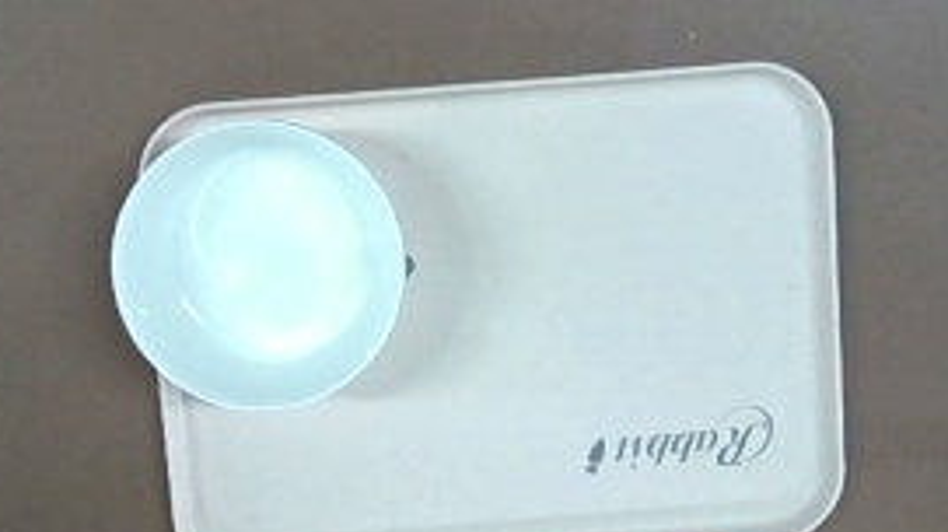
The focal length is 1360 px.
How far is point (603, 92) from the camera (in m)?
0.601
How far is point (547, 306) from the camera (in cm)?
61.2
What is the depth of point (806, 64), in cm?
60.2
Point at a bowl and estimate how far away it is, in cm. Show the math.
Pixel: (260, 239)
Opposite edges: (113, 266), (404, 266)
Span in the image = 404 - 113 = 291 px
Real span ≈ 11.9 cm
Distance from the camera = focal length × real span / span in the image = 1360 × 11.9 / 291 = 55.6 cm
